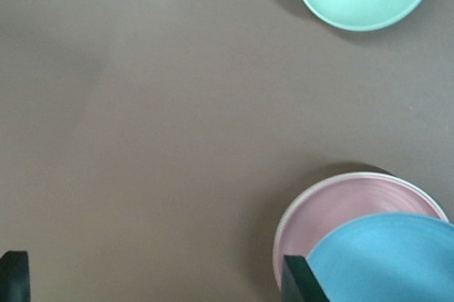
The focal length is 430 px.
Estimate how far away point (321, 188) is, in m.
0.483
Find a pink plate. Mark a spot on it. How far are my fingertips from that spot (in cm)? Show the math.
Where the fingertips would meet: at (155, 278), depth: about 16.4 cm
Pink plate: at (346, 197), depth: about 48.7 cm
Forward = object depth - fingertip depth = 48.7 - 16.4 = 32.3 cm
Right of the fingertips: about 19.6 cm
Down from the fingertips: about 3.0 cm
Distance = sqrt(forward^2 + right^2 + down^2) = sqrt(32.3^2 + 19.6^2 + 3.0^2) = 37.9 cm
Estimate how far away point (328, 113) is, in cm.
49.4
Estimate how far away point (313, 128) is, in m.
0.500
